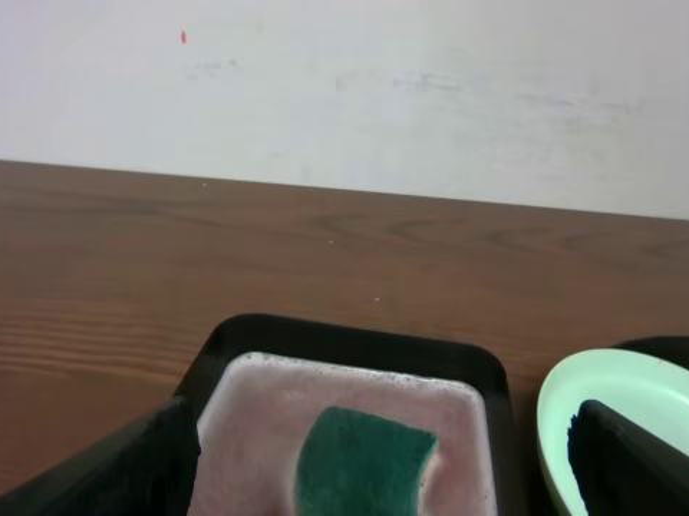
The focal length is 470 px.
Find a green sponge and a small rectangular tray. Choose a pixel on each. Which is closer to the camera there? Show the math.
Green sponge: at (363, 456), depth ≈ 23.8 cm
Small rectangular tray: at (269, 334), depth ≈ 31.3 cm
Depths: 23.8 < 31.3
Closer to the camera: green sponge
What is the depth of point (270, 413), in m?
0.282
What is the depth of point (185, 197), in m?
0.540
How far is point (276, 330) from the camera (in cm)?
31.2
